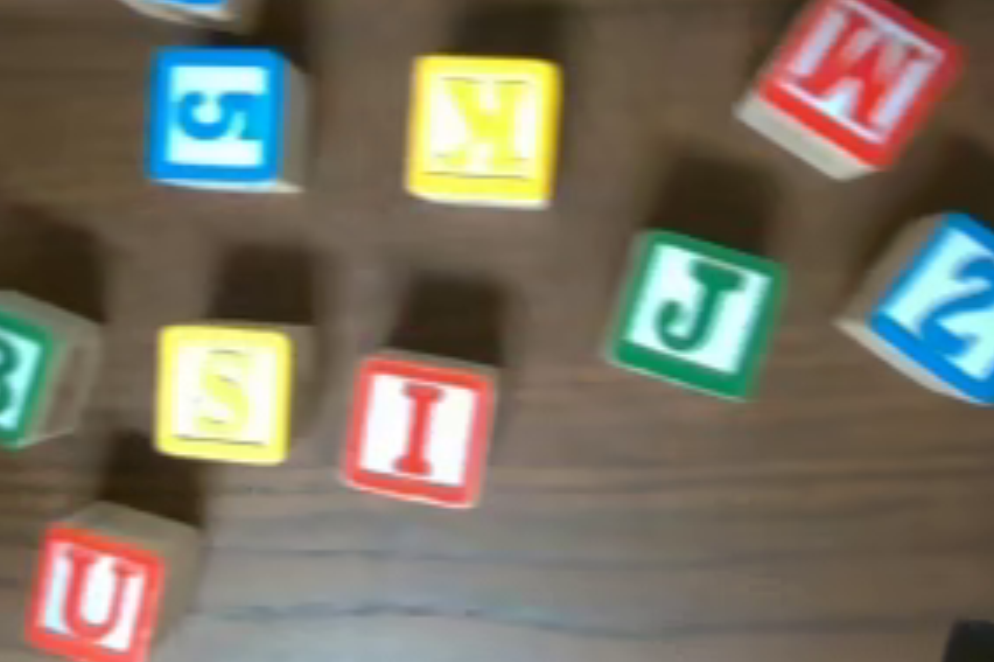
- the red-framed cube at (x=418, y=425) width, estimated (cm): 3.0
- the blue block at (x=225, y=92) width, estimated (cm): 3.4
- the yellow block at (x=488, y=99) width, estimated (cm): 3.2
